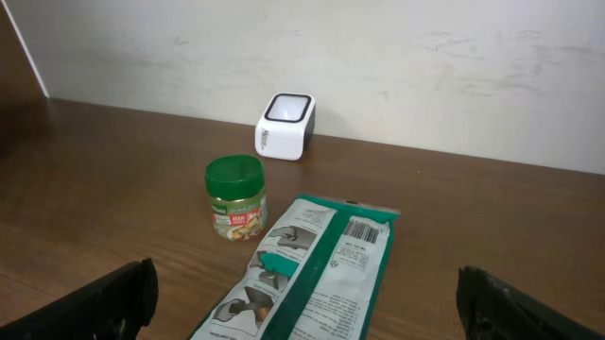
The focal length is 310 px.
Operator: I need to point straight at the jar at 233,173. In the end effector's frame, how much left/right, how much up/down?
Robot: 2.9 inches left, 2.9 inches down.
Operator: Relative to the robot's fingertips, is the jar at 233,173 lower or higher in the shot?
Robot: Higher.
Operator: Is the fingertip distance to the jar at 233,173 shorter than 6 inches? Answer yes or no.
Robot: No.
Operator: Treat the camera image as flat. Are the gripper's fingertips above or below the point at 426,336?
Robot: Above.
